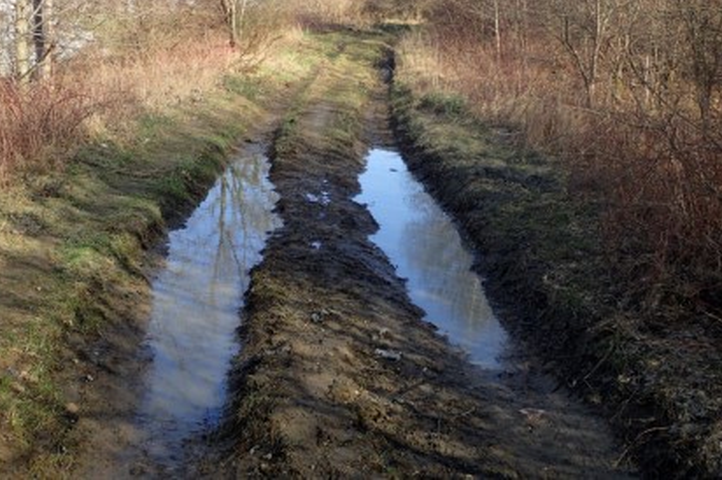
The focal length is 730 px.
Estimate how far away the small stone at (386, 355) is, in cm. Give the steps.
Edge pixels: (374, 351), (402, 357)
Actual span ≈ 21.0 cm
Span in the image = √((402 − 374)² + (357 − 351)²) = 29 px
Distance = focal length × actual span ÷ span in the image = 730 × 21.0 ÷ 29 = 528.6 cm
